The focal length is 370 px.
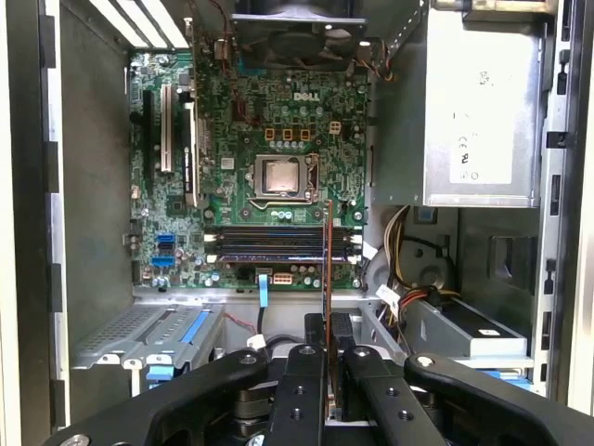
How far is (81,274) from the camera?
29.0 cm

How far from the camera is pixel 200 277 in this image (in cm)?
38.9

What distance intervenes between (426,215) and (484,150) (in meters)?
0.161

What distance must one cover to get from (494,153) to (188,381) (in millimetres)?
238

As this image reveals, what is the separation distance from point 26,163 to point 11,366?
12.8cm

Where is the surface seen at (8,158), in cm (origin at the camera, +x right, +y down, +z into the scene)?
(-17.6, -4.2, 22.1)

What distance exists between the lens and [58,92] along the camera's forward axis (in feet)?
0.743

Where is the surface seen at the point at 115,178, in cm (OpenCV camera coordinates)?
(-17.5, -4.6, 35.1)

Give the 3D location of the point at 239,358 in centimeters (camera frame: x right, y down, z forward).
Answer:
(-1.8, 4.1, 11.3)

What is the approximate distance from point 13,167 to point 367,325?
324 millimetres

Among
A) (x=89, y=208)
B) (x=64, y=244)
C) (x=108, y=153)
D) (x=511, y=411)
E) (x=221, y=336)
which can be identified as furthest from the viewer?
(x=221, y=336)

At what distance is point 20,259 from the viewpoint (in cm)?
22.7

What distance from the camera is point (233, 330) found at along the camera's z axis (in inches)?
16.15

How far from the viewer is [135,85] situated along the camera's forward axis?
0.372 metres

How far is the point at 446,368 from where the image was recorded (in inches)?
4.14

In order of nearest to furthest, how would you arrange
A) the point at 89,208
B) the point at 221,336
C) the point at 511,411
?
1. the point at 511,411
2. the point at 89,208
3. the point at 221,336

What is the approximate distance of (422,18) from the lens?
24.9 cm

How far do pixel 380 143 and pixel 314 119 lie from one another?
73mm

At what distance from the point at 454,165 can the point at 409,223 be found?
0.160 metres

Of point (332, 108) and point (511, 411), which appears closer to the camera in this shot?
point (511, 411)

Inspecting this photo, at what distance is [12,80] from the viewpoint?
21.9 cm

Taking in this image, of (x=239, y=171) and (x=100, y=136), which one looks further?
(x=239, y=171)

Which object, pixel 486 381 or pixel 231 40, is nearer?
pixel 486 381
